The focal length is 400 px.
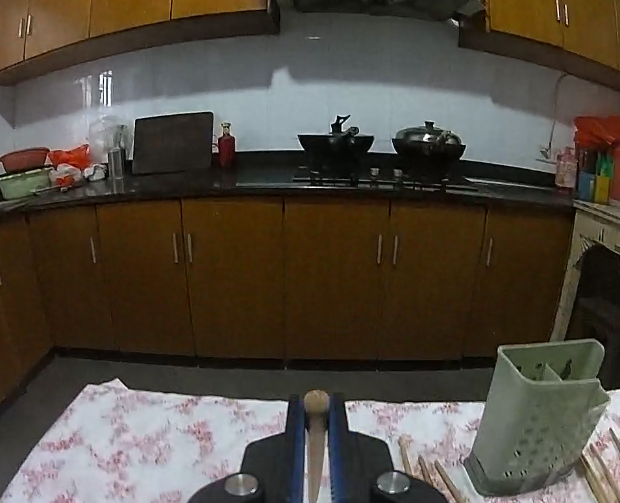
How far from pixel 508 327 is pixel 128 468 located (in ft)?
5.258

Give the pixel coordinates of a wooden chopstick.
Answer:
(315, 444)

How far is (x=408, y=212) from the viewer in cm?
141.9

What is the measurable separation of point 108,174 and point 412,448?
200.1 cm

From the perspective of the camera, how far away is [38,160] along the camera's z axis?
5.616ft

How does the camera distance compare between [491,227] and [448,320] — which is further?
[448,320]

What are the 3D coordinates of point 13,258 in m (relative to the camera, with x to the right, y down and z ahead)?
(-1.238, -0.019, 1.335)

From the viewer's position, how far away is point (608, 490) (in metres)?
0.283

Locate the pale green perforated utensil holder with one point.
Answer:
(539,419)

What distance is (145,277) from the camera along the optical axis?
1500mm

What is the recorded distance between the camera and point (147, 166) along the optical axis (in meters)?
1.863

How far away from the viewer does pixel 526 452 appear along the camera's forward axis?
0.291m

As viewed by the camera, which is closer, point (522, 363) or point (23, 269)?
point (522, 363)

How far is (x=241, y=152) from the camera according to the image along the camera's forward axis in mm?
1918

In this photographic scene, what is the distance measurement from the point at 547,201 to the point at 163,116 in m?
1.811

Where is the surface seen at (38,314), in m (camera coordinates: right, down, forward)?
(-1.237, 0.241, 1.496)

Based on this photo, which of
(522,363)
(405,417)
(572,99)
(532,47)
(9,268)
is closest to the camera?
(522,363)

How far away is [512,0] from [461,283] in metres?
1.295

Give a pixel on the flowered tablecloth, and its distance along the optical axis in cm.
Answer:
(136,470), 33.4 cm

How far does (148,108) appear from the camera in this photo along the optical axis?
186.3 centimetres
